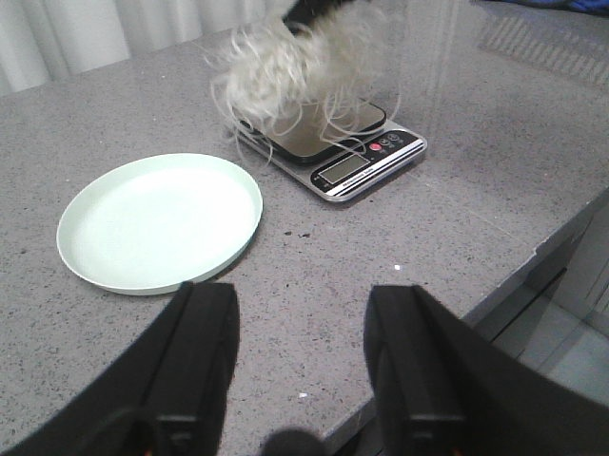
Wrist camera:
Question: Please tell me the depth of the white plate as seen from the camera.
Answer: Its depth is about 44.0 cm.

